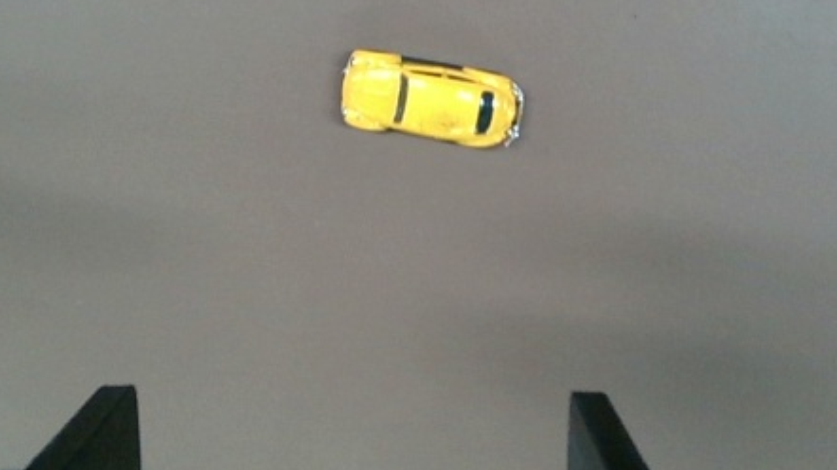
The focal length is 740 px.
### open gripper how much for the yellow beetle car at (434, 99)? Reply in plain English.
The width across the yellow beetle car at (434, 99) works out to 4.5 cm.

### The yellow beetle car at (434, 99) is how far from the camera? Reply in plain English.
The distance from the camera to the yellow beetle car at (434, 99) is 42.2 cm.

